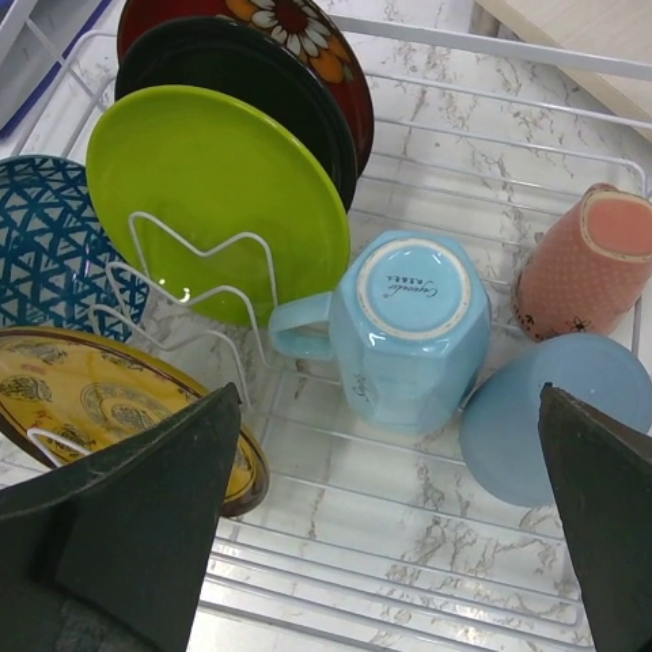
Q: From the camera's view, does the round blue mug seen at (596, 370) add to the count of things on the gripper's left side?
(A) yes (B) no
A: (B)
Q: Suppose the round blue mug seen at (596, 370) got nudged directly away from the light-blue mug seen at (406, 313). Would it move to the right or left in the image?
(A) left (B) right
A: (B)
